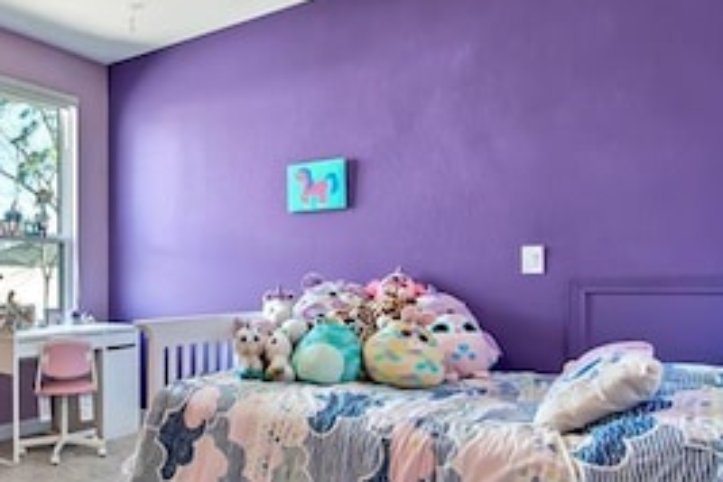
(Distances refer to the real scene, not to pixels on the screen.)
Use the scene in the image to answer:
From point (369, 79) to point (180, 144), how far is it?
1.29 m

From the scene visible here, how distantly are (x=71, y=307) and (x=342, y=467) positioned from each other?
111 inches

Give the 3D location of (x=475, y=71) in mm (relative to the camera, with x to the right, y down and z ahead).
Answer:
(449, -762, 3444)

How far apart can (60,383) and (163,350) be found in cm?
82

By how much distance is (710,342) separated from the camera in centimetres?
301

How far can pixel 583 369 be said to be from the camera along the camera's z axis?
2360 mm

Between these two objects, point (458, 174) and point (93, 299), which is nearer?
point (458, 174)

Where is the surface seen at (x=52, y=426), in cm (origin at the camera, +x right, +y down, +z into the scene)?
(-189, 115, 373)

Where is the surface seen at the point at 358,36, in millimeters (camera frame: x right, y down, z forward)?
(-73, -1041, 3689)

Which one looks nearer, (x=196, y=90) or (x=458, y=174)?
(x=458, y=174)

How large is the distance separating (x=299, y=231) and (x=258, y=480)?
188cm

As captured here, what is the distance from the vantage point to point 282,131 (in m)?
3.87

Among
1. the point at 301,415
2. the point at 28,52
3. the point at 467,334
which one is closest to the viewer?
the point at 301,415

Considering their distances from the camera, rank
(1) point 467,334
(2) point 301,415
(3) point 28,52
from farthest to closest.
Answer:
1. (3) point 28,52
2. (1) point 467,334
3. (2) point 301,415

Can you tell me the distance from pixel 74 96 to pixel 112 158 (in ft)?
1.62

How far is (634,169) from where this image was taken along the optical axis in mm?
3165

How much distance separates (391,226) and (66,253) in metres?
2.13

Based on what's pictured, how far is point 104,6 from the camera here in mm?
3532

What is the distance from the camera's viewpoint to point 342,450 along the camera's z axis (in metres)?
2.03

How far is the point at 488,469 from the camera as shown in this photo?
186 cm

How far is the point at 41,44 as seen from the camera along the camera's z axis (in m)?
3.94

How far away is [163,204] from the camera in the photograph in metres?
4.22

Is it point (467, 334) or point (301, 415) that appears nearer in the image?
point (301, 415)
